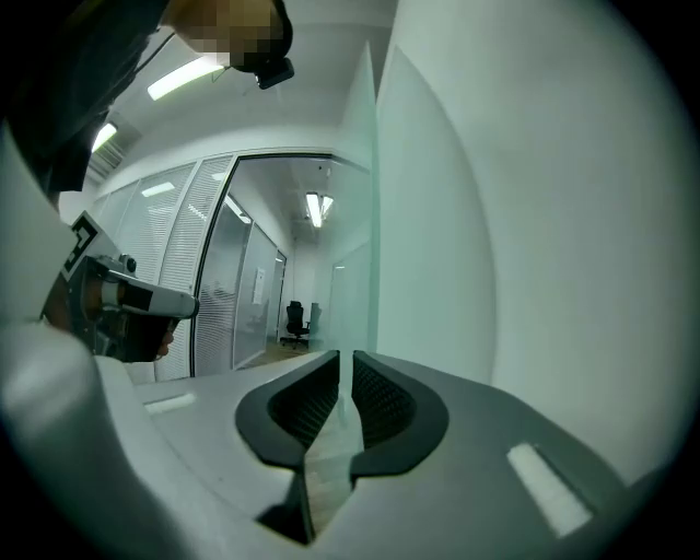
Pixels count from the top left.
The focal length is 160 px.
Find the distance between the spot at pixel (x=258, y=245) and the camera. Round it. 8 ft.
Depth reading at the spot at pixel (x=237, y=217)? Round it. 6 ft.
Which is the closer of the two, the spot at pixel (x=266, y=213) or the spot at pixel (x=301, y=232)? The spot at pixel (x=266, y=213).
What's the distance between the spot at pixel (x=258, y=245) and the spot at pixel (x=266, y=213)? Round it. 2 ft.
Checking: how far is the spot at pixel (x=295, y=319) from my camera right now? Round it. 12 ft.
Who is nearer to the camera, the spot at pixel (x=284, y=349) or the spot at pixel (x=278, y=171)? The spot at pixel (x=278, y=171).
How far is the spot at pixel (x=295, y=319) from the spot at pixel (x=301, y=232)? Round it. 7 ft.
